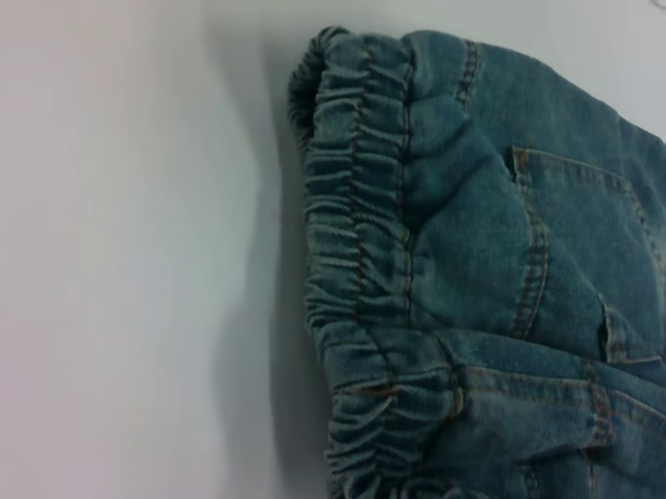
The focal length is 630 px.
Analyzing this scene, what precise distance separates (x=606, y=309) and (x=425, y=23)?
0.504 ft

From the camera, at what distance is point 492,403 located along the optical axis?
215 millimetres

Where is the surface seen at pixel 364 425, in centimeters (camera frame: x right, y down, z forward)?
(1.2, 5.4, 19.7)

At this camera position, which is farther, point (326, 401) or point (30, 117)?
point (326, 401)

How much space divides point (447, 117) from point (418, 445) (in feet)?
0.402

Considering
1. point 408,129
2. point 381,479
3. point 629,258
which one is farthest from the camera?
point 629,258

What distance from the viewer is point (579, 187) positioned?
315mm

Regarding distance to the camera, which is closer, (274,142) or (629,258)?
(274,142)

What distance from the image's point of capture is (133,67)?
20.3cm

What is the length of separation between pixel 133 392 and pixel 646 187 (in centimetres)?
30.4

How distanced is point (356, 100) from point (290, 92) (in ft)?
0.086

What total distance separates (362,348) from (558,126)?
18.0 cm

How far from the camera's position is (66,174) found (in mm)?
181

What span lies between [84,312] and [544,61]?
0.291 metres

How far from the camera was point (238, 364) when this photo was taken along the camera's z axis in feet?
0.647

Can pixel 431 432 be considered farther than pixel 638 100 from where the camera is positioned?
No

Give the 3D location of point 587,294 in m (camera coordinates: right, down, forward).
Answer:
(0.105, 0.017, 0.257)

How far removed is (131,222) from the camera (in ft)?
0.619

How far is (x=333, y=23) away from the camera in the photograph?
264 millimetres

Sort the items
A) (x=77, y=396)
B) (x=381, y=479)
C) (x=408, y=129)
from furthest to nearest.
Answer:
(x=408, y=129), (x=381, y=479), (x=77, y=396)

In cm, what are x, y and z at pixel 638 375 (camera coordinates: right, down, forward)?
(12.8, 5.1, 26.2)

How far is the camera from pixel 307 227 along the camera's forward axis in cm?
21.9

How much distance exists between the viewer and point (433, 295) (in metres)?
0.228
